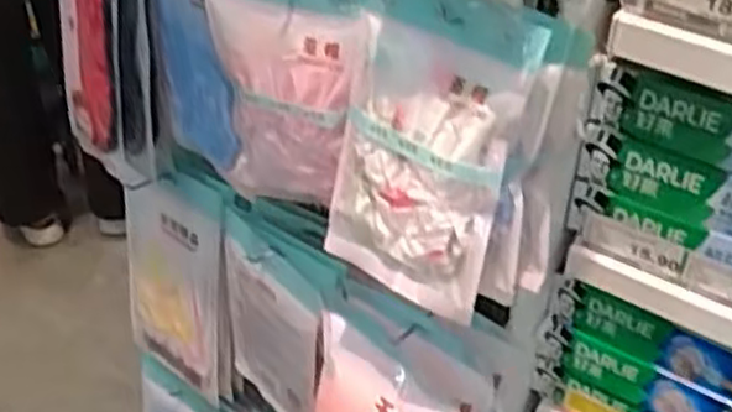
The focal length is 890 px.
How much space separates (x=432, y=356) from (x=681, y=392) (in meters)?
0.274

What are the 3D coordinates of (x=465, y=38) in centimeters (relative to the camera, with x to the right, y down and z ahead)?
(6.2, -10.2, 55.3)

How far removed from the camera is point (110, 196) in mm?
2450

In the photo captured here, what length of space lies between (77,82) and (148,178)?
10.9 cm

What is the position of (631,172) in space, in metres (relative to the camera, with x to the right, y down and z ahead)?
(0.229, -0.028, 0.754)

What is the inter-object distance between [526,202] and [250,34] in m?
0.232

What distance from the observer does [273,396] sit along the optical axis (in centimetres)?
91.7

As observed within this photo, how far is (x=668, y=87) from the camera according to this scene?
2.325ft

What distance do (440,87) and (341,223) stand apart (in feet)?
0.442

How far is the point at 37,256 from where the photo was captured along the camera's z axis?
2.392m

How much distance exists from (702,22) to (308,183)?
31.4 centimetres

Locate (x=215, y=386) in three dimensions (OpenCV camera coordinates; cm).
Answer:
(-16.7, 20.3, 99.7)

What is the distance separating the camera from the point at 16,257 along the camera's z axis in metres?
2.384

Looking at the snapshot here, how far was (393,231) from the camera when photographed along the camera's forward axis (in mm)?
597

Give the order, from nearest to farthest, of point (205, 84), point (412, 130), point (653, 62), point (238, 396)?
point (412, 130) < point (653, 62) < point (205, 84) < point (238, 396)

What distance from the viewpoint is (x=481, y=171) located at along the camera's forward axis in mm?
545

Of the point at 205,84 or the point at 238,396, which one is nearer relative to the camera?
the point at 205,84

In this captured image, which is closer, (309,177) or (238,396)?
(309,177)

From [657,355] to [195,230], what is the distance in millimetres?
459

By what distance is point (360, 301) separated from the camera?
773mm

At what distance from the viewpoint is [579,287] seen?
2.755 ft

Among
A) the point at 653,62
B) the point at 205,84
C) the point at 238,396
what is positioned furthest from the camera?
the point at 238,396
